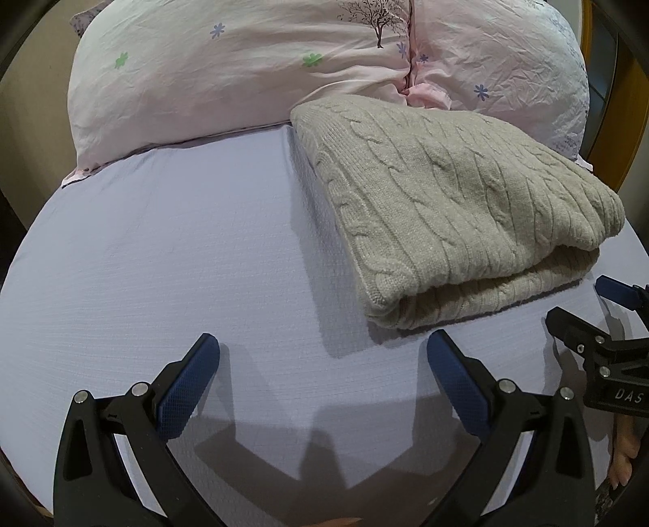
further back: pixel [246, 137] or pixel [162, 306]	Pixel [246, 137]
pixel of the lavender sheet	[162, 264]
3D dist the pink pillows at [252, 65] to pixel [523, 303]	32 cm
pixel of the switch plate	Not in this picture
